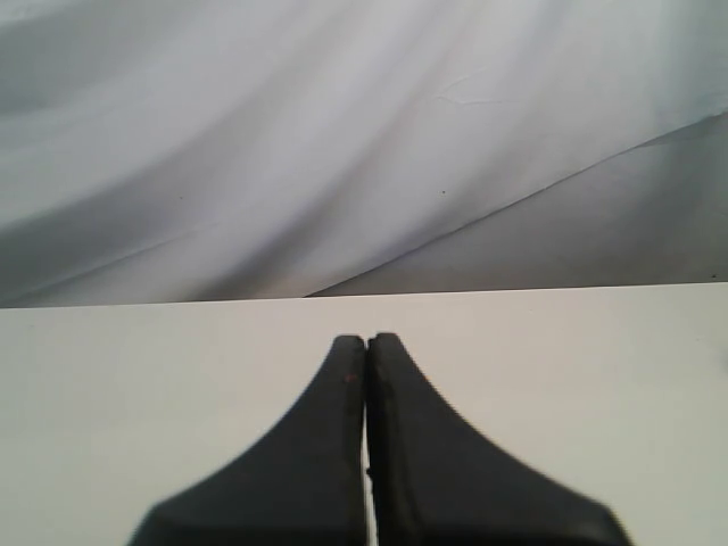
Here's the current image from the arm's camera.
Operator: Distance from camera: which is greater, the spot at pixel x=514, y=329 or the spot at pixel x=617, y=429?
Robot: Probably the spot at pixel x=514, y=329.
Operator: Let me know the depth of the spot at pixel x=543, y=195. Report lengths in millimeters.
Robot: Close to 962 millimeters.
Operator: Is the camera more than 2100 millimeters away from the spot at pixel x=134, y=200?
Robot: no
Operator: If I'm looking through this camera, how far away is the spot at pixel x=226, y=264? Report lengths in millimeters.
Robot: Depth: 951 millimeters.
